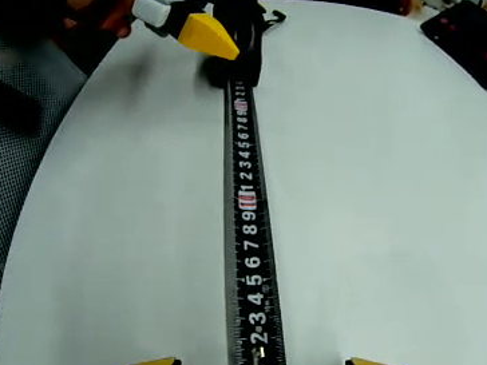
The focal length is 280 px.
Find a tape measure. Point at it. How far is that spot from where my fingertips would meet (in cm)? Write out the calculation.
Where the fingertips would meet: at (271, 350), depth ≈ 12.5 cm
Tape measure: at (257, 352), depth ≈ 12.2 cm
Forward = object depth − fingertip depth = 12.2 − 12.5 = -0.3 cm
Right of the fingertips ≈ -0.7 cm
Down from the fingertips ≈ -0.1 cm
Total distance = √(forward² + right² + down²) = √((-0.3)² + (-0.7)² + (-0.1)²) = 0.8 cm
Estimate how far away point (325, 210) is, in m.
0.183
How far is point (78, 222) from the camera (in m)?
0.177
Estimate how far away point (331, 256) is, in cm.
16.6
